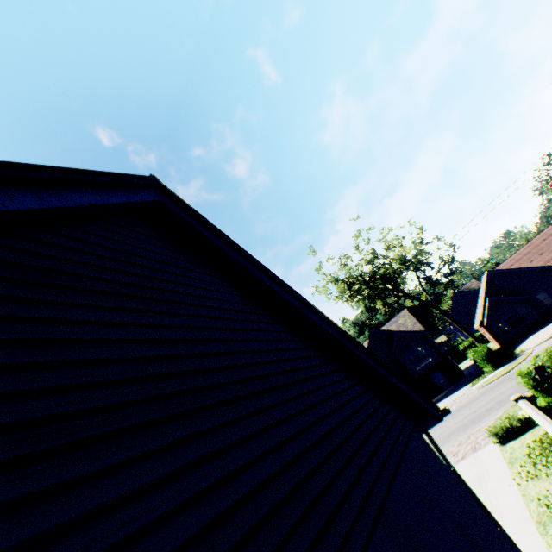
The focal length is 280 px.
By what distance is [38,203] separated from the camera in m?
1.81

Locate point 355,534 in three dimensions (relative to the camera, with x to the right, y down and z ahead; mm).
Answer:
(655, 2122, 2268)

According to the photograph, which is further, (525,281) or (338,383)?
(525,281)

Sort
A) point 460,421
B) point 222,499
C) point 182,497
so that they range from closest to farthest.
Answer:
1. point 182,497
2. point 222,499
3. point 460,421

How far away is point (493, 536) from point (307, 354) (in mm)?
4013

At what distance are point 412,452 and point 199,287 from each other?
13.8 ft

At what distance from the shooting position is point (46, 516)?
1.13 metres

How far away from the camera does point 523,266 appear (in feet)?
115

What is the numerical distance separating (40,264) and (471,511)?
655 centimetres

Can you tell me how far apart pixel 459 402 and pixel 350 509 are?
27.6m

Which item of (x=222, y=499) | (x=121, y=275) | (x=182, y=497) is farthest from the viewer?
(x=121, y=275)

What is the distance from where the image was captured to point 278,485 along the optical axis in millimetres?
2070

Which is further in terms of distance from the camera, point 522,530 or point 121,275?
point 522,530

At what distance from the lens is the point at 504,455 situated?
1080cm

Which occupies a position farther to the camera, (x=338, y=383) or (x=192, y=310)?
(x=338, y=383)

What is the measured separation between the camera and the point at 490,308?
1304 inches

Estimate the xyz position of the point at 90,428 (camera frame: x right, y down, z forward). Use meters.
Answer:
(-0.99, 0.81, 1.47)

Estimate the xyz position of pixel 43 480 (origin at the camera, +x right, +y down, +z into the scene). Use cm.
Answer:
(-101, 89, 120)

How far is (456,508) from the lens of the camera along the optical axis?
404cm

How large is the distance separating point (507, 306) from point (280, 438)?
40.4m

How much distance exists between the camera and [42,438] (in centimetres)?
130

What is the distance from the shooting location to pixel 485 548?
3760 mm

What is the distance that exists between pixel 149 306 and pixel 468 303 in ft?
240
